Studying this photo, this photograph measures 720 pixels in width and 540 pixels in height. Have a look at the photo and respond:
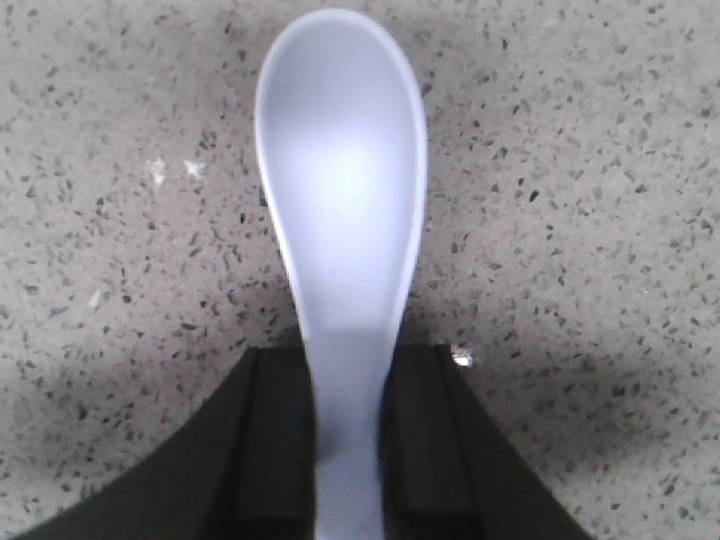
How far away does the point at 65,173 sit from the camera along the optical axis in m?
0.124

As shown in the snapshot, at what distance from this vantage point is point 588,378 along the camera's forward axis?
12.4cm

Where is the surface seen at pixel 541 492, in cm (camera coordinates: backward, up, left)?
(-6.9, -3.0, -2.4)

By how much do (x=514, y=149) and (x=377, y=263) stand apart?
42 millimetres

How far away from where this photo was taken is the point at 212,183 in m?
0.124

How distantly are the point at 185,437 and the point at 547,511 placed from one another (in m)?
0.048

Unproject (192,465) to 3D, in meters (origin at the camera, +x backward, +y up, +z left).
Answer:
(-0.071, -0.027, 0.020)

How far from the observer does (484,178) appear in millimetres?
124

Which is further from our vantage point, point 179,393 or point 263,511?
point 179,393

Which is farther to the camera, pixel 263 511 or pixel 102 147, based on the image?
pixel 102 147

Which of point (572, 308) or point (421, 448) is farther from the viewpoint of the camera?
point (572, 308)

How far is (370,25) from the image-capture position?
10.7 centimetres

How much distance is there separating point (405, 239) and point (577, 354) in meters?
0.049

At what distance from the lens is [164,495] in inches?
2.54

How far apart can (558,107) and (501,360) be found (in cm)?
5.8

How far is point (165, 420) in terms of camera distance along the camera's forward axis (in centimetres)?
12.8

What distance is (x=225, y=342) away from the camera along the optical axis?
0.411ft

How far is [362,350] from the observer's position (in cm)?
10.8

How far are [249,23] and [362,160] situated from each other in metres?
0.042

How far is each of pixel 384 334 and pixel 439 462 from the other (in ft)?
0.115

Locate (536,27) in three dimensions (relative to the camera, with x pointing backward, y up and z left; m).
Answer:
(-0.124, 0.049, -0.042)
